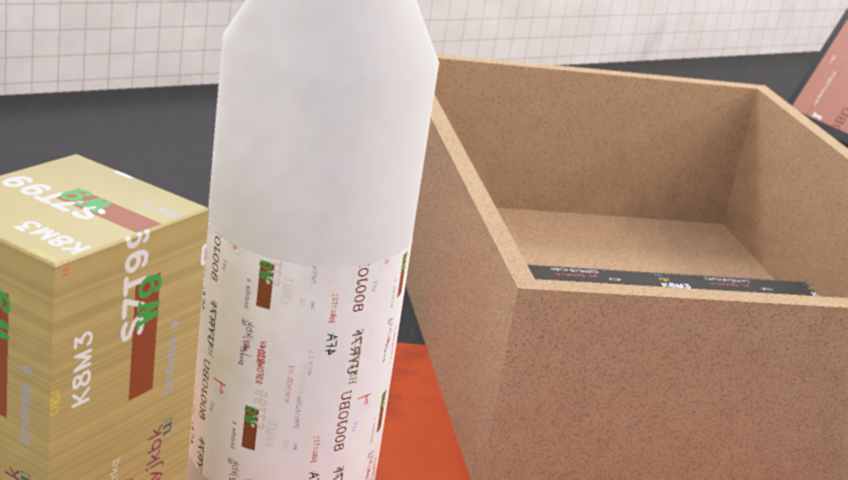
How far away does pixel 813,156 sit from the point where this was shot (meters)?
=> 0.921 metres.
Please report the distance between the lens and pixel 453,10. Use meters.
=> 1.348 metres.
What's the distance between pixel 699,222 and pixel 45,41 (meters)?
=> 0.577 metres.
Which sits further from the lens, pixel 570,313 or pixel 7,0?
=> Pixel 7,0.
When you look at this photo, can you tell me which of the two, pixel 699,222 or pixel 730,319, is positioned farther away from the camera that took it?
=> Pixel 699,222.
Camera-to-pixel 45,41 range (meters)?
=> 1.107 metres.
